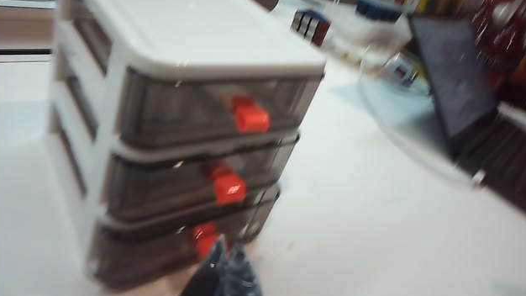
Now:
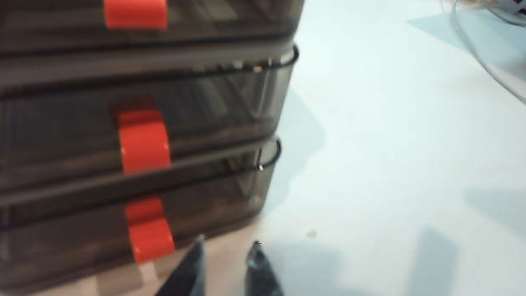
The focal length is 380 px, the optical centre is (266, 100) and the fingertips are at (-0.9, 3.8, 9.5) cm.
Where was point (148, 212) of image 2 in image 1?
[207, 230]
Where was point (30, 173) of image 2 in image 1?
[157, 207]
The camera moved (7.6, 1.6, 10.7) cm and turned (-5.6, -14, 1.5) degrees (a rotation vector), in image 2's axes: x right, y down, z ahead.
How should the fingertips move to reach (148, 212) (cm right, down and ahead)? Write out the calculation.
Match in image 1: (207, 230)
Lens distortion: small
Without the rotation = (207, 230) rotated by (5.6, 14, -1.5) degrees = (304, 189)
Disparity in x = 304 − 148 = 156 px
Pixels from centre = 304 − 266 = 38 px
Depth = (focal length × move right − pixels from centre × move ahead) ÷ disparity = (380 × 7.6 − 38 × 10.7) ÷ 156 = (2888 − 406.6) ÷ 156 = 2481.4 ÷ 156 = 15.9 cm
Right of the camera = (x − centre x) × depth ÷ focal length = (148 − 266) × 15.9 ÷ 380 = -4.9 cm
Down from the camera = (y − centre y) × depth ÷ focal length = (212 − 100) × 15.9 ÷ 380 = 4.7 cm
Offset = (right, down, depth) − fingertips = (-4.9, 4.7, 15.9) − (-0.9, 3.8, 9.5) = (-4.0, 0.9, 6.4) cm
Between the fingers? no
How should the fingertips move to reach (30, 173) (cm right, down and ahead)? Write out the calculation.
Match in image 1: (157, 207)
Lens distortion: small
Without the rotation = (157, 207) rotated by (5.6, 14, -1.5) degrees = (256, 166)
Disparity in x = 256 − 30 = 226 px
Pixels from centre = 256 − 266 = -10 px
Depth = (focal length × move right − pixels from centre × move ahead) ÷ disparity = (380 × 7.6 − (-10) × 10.7) ÷ 226 = (2888 − (-107)) ÷ 226 = 2995 ÷ 226 = 13.3 cm
Right of the camera = (x − centre x) × depth ÷ focal length = (30 − 266) × 13.3 ÷ 380 = -8.3 cm
Down from the camera = (y − centre y) × depth ÷ focal length = (173 − 100) × 13.3 ÷ 380 = 2.6 cm
Offset = (right, down, depth) − fingertips = (-8.3, 2.6, 13.3) − (-0.9, 3.8, 9.5) = (-7.4, -1.2, 3.8) cm
Between the fingers? no
